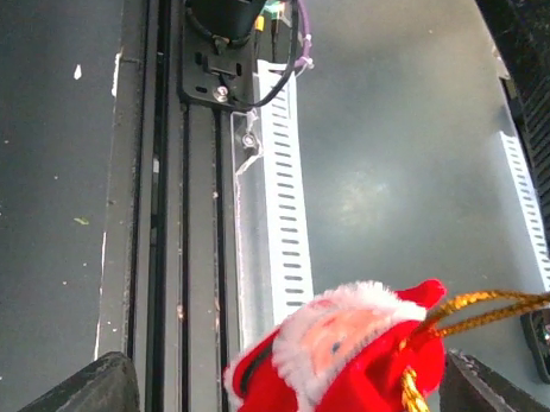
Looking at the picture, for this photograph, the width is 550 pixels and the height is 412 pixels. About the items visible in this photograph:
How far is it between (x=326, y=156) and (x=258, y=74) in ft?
0.350

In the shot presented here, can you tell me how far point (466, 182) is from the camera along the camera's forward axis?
0.564 meters

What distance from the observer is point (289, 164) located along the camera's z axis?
44.4 centimetres

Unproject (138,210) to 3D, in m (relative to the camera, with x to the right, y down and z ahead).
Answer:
(-0.105, 0.004, 0.364)

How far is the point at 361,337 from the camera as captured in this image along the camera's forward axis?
8.0cm

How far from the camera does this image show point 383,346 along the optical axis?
0.257 feet

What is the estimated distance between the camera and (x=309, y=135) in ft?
1.549

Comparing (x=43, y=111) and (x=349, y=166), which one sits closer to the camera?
(x=43, y=111)

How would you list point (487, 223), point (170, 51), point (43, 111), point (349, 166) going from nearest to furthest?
point (43, 111) → point (170, 51) → point (349, 166) → point (487, 223)

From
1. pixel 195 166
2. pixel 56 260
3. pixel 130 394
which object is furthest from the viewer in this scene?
pixel 195 166

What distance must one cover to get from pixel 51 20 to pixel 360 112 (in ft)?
1.028

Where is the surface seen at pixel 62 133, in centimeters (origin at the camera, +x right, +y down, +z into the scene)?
(-16.0, -5.5, 35.7)

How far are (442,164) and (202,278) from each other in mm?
339

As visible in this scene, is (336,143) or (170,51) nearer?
(170,51)

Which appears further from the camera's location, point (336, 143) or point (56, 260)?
point (336, 143)

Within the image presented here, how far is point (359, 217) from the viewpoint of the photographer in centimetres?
45.9

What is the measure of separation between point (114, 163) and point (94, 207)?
0.042 metres

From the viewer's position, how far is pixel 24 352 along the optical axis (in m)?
0.289

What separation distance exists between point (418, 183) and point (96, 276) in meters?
0.353

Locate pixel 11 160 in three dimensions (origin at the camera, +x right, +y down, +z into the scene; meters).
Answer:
(-0.185, -0.032, 0.332)

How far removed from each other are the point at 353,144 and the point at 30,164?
30.6 cm

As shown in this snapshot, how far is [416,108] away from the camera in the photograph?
0.576 meters

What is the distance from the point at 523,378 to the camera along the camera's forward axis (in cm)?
47.5
